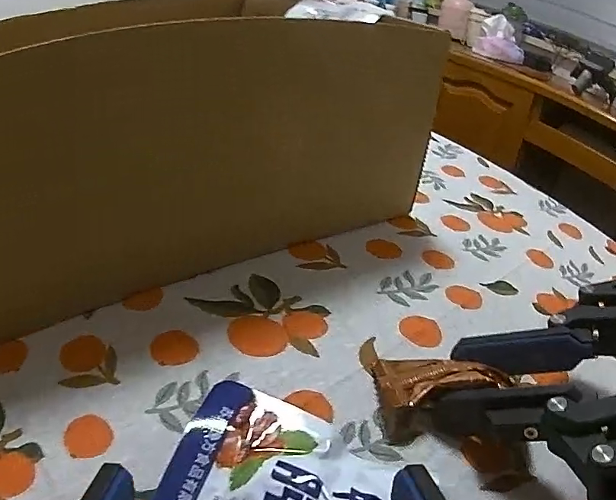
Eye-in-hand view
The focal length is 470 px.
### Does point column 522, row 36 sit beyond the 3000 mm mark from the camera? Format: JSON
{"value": false}

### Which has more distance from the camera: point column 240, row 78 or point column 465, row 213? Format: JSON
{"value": "point column 465, row 213"}

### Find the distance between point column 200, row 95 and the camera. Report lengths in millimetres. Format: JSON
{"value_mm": 170}

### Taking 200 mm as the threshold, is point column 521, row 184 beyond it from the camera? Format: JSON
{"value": true}

